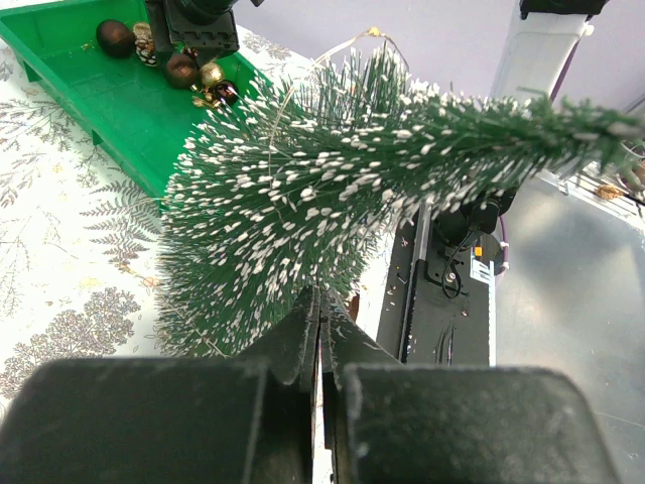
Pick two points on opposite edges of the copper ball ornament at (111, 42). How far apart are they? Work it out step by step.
Physical span ~ 4.7 cm
Opposite edges: (103, 51), (127, 27)
Span in pixels = sqrt((127 - 103)**2 + (51 - 27)**2) = 34 px
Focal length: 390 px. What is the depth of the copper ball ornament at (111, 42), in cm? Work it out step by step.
Depth = focal length * physical span / span in pixels = 390 * 4.7 / 34 = 53.9 cm
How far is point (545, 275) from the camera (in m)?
0.65
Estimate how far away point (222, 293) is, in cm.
18.2
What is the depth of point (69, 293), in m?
0.39
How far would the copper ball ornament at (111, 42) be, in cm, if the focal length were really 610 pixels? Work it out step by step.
Depth = focal length * physical span / span in pixels = 610 * 4.7 / 34 = 84.3 cm
